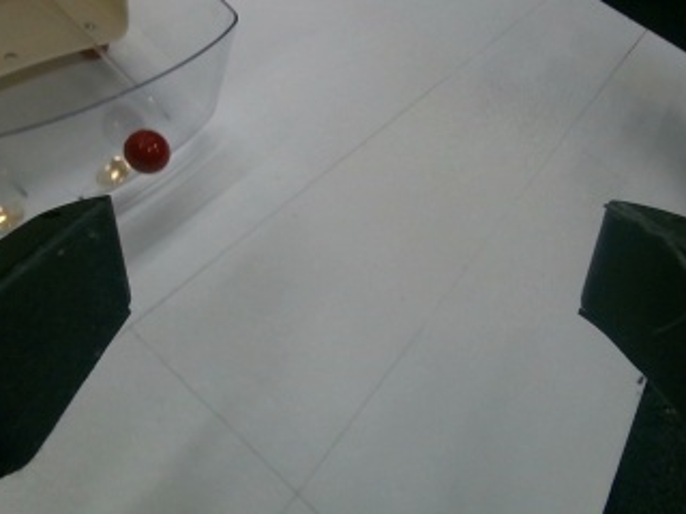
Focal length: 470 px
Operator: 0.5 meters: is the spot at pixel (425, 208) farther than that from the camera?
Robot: no
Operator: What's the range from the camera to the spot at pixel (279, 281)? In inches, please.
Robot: approx. 8.5 inches
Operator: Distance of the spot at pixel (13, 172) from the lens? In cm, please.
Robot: approx. 15.1 centimeters
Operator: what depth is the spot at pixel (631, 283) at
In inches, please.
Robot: approx. 3.1 inches
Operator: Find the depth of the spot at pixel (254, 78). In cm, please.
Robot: approx. 28.1 centimeters
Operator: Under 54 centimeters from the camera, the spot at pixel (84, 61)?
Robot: yes
